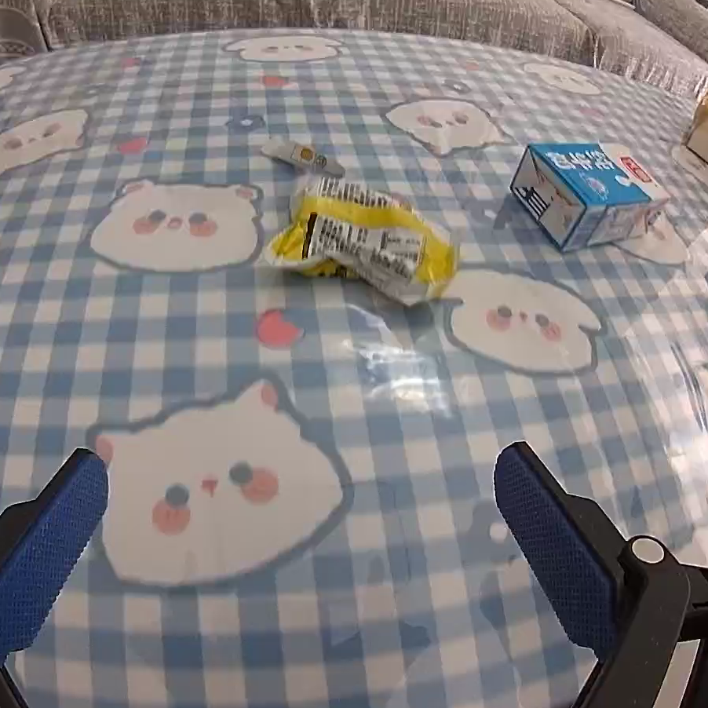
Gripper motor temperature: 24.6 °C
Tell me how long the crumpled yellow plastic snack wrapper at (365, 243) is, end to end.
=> 92 millimeters
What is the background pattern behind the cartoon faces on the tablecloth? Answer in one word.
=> Checkered
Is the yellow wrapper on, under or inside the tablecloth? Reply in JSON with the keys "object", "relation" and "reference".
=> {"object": "yellow wrapper", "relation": "on", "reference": "tablecloth"}
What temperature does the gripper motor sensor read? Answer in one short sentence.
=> The gripper motor sensor reads 24.6 °C.
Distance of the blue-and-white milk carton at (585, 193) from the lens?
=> 248 millimeters
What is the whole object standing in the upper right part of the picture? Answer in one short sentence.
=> It is a small blue-and-white carton.
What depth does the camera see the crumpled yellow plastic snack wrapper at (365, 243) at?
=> 244 millimeters
